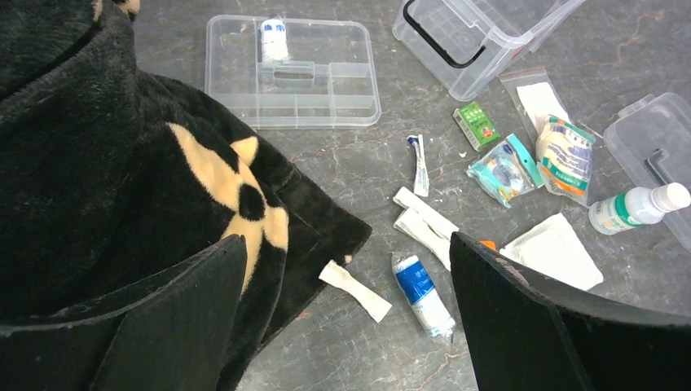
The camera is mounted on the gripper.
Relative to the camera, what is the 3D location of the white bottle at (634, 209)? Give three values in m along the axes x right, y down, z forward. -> [0.332, 0.015, 0.408]
